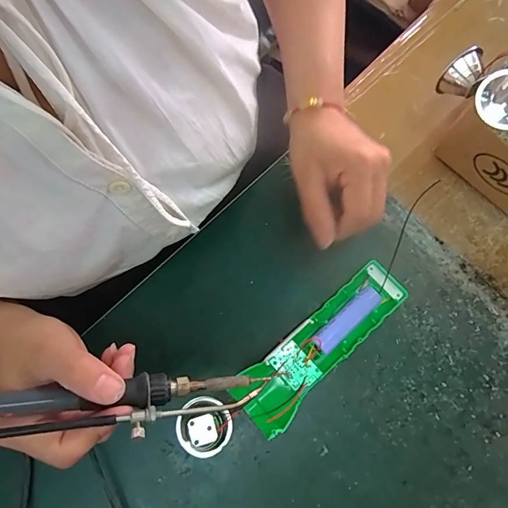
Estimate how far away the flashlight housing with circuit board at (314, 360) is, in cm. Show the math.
Opposite edges: (248, 416), (391, 275)
Real span ≈ 16.2 cm
Span in the image = √((391 − 248)² + (416 − 275)²) = 201 px
Focal length ≈ 390 px
Depth = focal length × real span ÷ span in the image = 390 × 16.2 ÷ 201 = 31.4 cm
